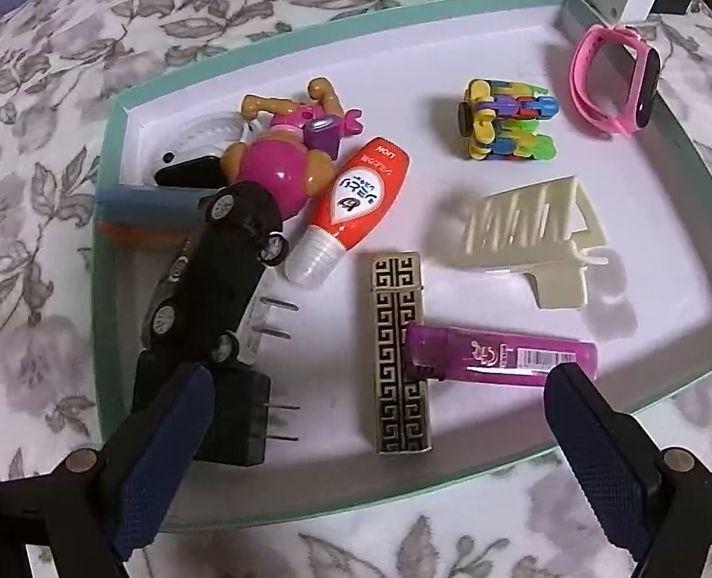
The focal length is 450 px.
In this picture, how far from the camera is the point at x=20, y=452? -> 18.9 cm.
In this picture, how far from the camera is the point at x=248, y=534? -> 16.8 cm.
In this picture, how far from the camera is the point at x=321, y=220? -> 18.6 cm.
In this picture, how far from the camera is the point at x=414, y=102? -> 22.5 cm.
In this picture, how far from the camera is the point at x=277, y=73? -> 23.9 cm.
